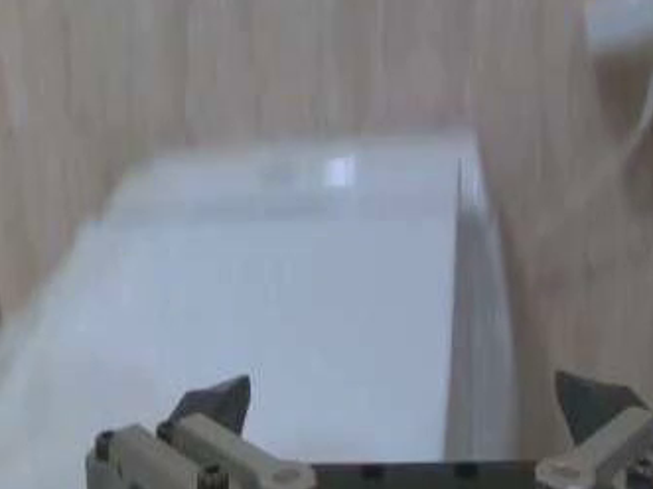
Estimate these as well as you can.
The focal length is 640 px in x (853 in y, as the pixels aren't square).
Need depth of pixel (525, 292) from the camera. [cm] 85.1cm
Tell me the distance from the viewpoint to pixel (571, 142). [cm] 79.5cm
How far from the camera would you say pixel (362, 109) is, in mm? 836mm
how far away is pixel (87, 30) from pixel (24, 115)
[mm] 132mm
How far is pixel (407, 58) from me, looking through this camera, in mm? 811mm
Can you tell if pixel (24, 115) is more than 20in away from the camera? yep
